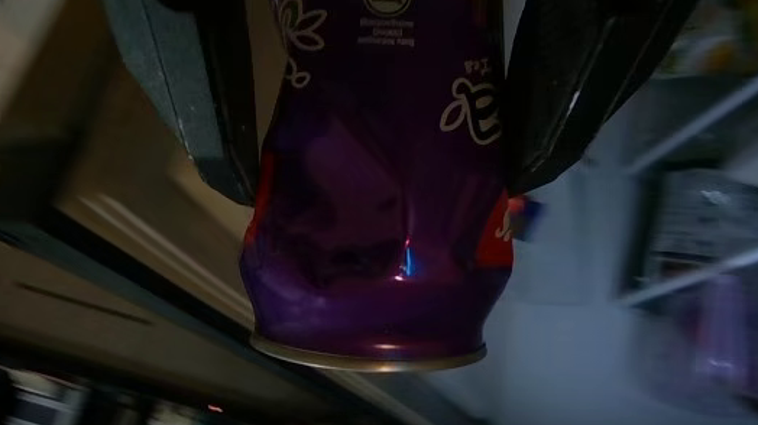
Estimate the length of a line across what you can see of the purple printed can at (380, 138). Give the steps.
True span ≈ 3.7 cm
Edges: (266, 138), (501, 138)
Span in pixels = 501 − 266 = 235 px
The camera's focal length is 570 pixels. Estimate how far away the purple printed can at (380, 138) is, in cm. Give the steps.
Distance from the camera = focal length × true span ÷ span in pixels = 570 × 3.7 ÷ 235 = 9.0 cm
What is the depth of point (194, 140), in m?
0.08
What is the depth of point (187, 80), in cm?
7.3
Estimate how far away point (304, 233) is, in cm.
8.8
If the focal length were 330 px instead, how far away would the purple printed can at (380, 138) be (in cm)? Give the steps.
Distance from the camera = focal length × true span ÷ span in pixels = 330 × 3.7 ÷ 235 = 5.2 cm
